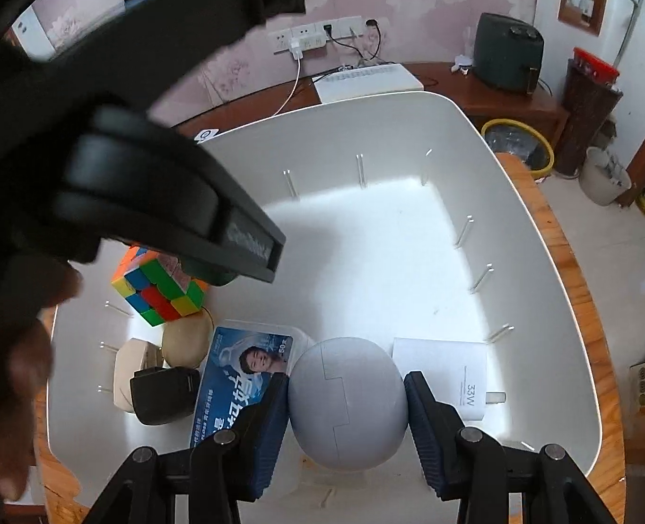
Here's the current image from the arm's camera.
depth of the blue card at (243, 377) ... 12.2 cm
the cube at (160, 292) camera depth ... 17.3 cm
depth excess of the spot at (135, 266) over the spot at (271, 349) ... 3.5 cm
